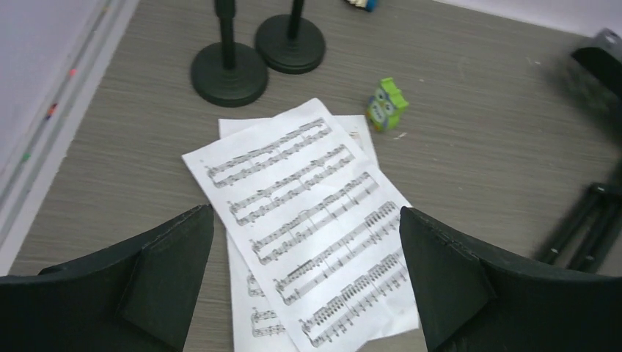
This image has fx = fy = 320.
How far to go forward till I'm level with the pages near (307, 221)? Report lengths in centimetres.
12.8
